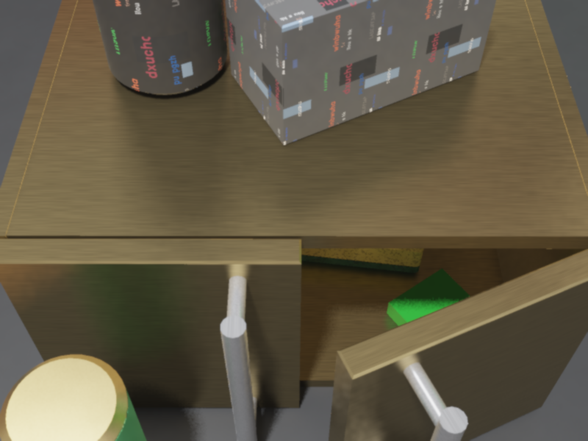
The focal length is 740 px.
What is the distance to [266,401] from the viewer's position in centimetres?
44.1

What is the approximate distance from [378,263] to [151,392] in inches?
6.72

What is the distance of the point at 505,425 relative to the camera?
1.458ft

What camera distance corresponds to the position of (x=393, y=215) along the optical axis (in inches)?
13.64

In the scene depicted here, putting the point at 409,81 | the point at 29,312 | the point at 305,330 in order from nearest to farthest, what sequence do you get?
the point at 29,312 → the point at 409,81 → the point at 305,330

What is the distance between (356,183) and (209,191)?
2.79 inches

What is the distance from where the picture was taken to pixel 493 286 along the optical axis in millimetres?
495

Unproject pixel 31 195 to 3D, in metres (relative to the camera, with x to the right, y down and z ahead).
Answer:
(-0.125, -0.012, 0.354)

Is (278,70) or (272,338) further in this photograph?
(272,338)

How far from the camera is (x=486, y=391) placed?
14.98 inches

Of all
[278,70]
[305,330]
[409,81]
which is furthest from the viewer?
[305,330]

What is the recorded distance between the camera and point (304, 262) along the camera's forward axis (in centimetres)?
50.7

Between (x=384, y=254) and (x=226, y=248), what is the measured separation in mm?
179

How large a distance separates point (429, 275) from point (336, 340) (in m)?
0.08

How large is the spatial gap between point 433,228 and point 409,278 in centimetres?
16.1

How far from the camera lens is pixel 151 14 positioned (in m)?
0.35

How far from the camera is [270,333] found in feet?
1.24

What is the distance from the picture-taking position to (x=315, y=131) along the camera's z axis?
378mm

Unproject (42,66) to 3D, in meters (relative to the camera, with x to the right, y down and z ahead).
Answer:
(-0.139, -0.085, 0.412)

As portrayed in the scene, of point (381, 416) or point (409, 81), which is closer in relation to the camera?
point (381, 416)

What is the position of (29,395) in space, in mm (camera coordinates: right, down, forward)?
(-111, 74, 312)

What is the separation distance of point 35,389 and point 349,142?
0.19 metres
